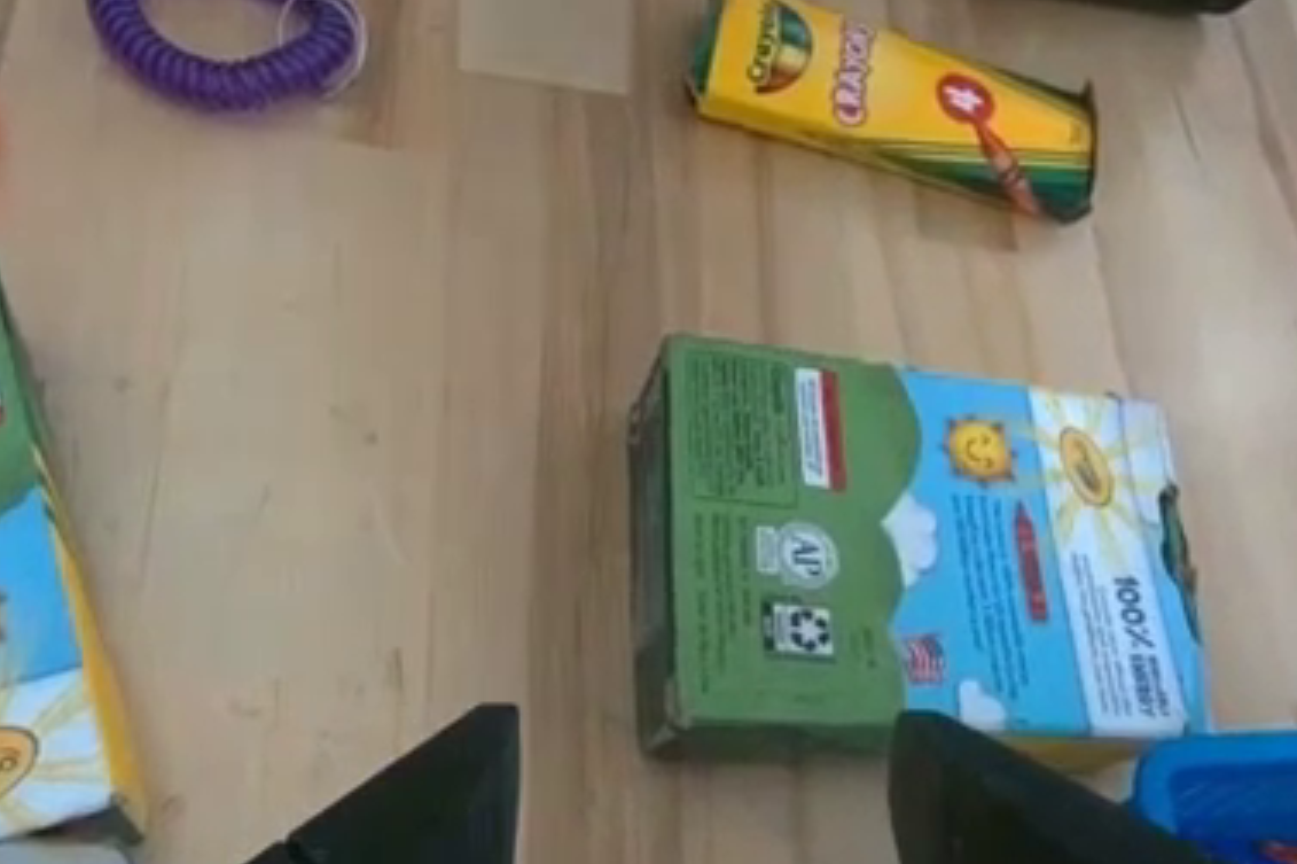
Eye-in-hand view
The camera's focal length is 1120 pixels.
Operator: To push the green-white box at pixel x=909, y=552 off the nearer of the photo's left and right edges, which side of it do I poke, left or right?
A: right B: left
Robot: B
Operator: Going by the picture, should the green-white box at pixel x=909, y=552 be shifted left or right to make it more off-centre?
A: left B: right
Robot: B
